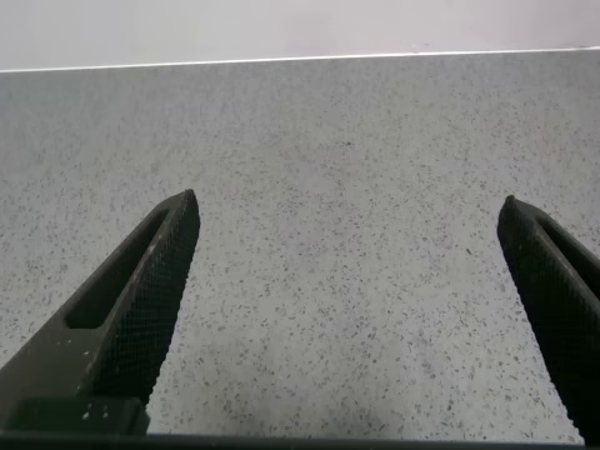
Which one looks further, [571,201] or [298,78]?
[298,78]

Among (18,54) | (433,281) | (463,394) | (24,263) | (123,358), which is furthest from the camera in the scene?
(18,54)

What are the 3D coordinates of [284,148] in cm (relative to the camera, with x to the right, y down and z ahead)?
(-1.8, -8.9, 47.0)

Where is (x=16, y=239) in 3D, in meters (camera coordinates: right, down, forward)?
(-0.273, 0.014, 0.395)

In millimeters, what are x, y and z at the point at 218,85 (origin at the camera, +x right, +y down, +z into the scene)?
(-118, -202, 587)

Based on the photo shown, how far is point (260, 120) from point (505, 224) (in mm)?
432

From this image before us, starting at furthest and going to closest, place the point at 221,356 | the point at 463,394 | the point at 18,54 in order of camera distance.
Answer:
the point at 18,54 → the point at 221,356 → the point at 463,394

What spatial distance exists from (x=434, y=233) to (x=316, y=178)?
0.14 metres

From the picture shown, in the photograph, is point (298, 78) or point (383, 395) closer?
point (383, 395)

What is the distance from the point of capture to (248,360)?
0.29 metres

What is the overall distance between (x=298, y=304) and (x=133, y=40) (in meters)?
0.52

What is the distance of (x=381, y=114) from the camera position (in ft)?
1.67

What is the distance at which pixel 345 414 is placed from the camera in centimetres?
26.3

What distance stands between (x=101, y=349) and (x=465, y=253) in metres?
0.33

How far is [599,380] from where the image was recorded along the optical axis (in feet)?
0.25

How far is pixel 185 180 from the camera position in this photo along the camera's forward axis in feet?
1.44

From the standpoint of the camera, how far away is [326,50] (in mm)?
622

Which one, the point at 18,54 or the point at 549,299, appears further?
the point at 18,54

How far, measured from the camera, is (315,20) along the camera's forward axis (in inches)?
23.33

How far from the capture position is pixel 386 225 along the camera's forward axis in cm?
37.6

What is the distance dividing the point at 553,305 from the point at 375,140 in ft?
1.30

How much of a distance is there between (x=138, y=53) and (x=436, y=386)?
2.069 ft

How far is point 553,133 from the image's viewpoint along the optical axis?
460 mm
